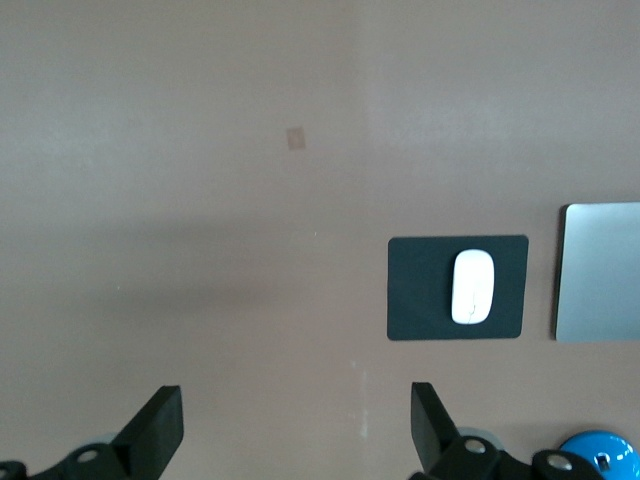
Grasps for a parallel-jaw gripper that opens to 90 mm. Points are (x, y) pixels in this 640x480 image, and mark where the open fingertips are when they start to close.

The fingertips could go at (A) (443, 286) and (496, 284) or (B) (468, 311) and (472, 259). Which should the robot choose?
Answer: A

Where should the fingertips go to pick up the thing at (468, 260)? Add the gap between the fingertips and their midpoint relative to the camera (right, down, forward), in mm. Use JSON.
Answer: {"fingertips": [[443, 285], [497, 286]], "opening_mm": 80, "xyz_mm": [217, 61, 571]}

